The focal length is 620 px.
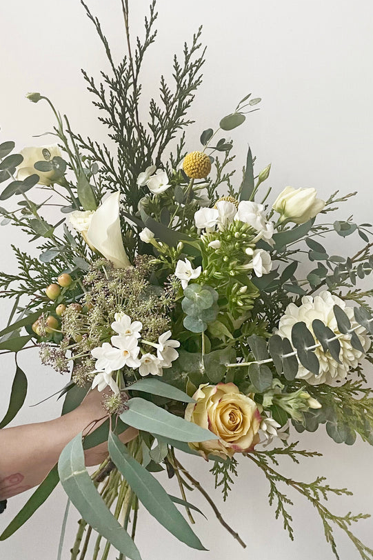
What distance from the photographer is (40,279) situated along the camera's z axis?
874mm

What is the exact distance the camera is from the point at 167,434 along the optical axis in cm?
67

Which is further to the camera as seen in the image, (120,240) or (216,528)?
(216,528)

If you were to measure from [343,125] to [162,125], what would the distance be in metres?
0.31

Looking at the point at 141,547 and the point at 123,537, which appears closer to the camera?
the point at 123,537

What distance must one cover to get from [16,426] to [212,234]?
44 centimetres

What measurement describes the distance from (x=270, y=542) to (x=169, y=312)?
1.58ft

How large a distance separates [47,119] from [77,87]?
7 centimetres

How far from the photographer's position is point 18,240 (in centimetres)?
102

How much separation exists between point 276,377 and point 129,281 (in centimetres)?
23

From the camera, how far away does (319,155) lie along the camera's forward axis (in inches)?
38.6

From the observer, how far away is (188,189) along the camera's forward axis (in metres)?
0.76

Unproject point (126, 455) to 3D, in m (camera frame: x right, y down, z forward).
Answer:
(-0.07, 0.19, 0.70)

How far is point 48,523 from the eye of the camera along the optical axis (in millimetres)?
1037

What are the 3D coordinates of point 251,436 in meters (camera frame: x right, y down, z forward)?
(0.07, 0.18, 0.71)

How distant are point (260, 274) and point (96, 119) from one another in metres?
0.46

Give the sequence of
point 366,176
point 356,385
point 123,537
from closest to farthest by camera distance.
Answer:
point 123,537 < point 356,385 < point 366,176

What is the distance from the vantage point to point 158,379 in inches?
30.7

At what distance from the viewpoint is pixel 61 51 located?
1005 mm

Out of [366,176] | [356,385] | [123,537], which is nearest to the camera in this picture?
[123,537]

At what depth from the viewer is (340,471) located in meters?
1.00

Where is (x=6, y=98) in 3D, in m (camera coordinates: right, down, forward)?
(-0.30, -0.30, 1.01)
